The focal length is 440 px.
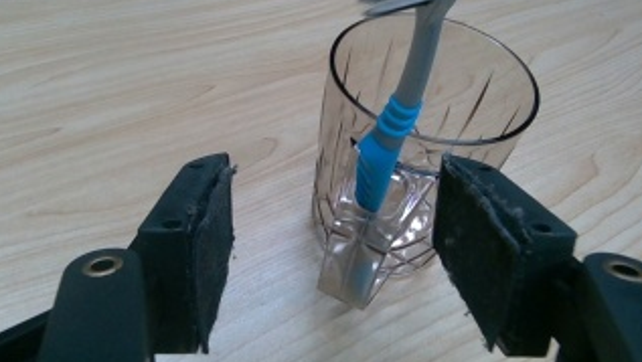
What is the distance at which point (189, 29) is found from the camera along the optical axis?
1.088 feet

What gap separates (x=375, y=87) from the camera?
0.681 ft

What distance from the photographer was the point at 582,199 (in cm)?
27.3

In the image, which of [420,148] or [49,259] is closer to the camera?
[420,148]

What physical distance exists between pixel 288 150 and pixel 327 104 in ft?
0.322

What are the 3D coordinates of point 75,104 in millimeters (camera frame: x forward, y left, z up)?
(267, 156, 49)

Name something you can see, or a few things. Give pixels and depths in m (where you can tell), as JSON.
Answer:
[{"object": "blue grip", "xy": [383, 142], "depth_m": 0.114}, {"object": "clear ribbed drinking glass", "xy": [470, 94]}]

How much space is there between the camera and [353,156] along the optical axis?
16.1 centimetres

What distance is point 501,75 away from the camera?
0.609 feet

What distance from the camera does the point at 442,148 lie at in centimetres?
14.1

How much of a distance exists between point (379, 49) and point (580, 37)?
29.3 centimetres

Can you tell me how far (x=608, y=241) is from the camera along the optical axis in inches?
10.04

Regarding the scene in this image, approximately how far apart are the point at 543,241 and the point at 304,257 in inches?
6.26

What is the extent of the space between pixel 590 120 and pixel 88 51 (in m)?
0.360

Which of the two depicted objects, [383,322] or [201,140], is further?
[201,140]

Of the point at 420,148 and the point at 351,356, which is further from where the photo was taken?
the point at 351,356

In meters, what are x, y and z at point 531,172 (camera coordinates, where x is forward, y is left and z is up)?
(0.281, -0.130, 0.005)

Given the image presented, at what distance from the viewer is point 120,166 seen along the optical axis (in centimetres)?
24.1
